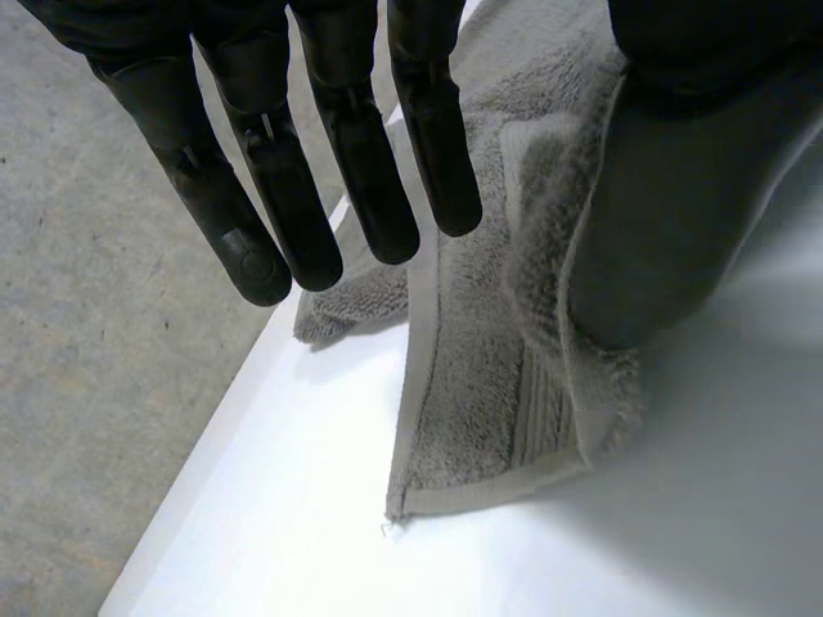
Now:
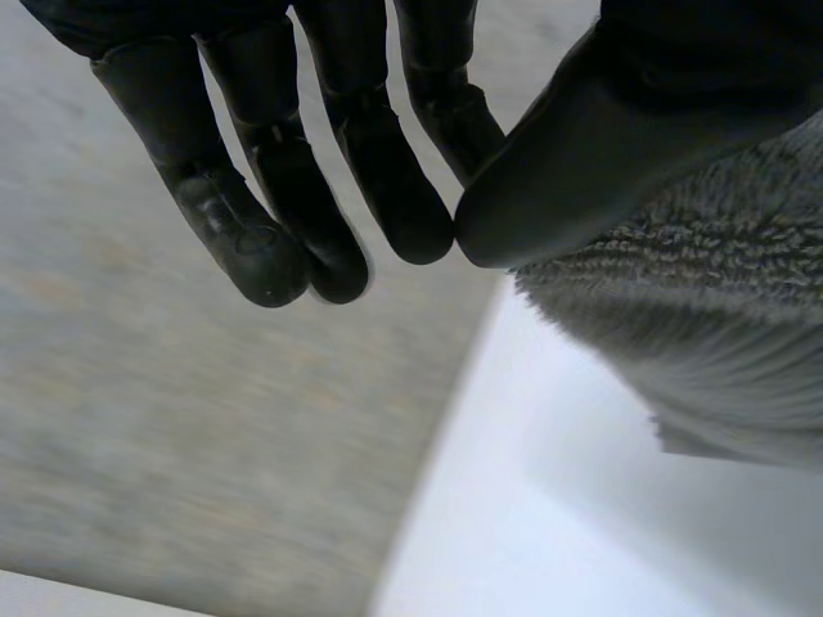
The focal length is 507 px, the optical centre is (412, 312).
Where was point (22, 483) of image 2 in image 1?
out of view
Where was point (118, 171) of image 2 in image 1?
out of view
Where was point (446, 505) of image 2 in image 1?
[173, 499]
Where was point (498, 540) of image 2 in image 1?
[184, 528]
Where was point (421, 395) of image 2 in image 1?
[174, 389]
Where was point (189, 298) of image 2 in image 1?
out of view
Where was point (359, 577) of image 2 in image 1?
[77, 575]
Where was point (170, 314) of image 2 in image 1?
out of view
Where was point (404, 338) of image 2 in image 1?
[162, 330]
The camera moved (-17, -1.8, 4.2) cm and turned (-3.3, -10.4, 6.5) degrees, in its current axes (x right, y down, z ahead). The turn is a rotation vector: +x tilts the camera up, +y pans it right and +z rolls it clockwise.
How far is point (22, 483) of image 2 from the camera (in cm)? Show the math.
Match in image 1: out of view, so can't triangulate
Depth ≈ 48.8 cm
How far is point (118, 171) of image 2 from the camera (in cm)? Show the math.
Match in image 1: out of view, so can't triangulate
Depth ≈ 49.7 cm
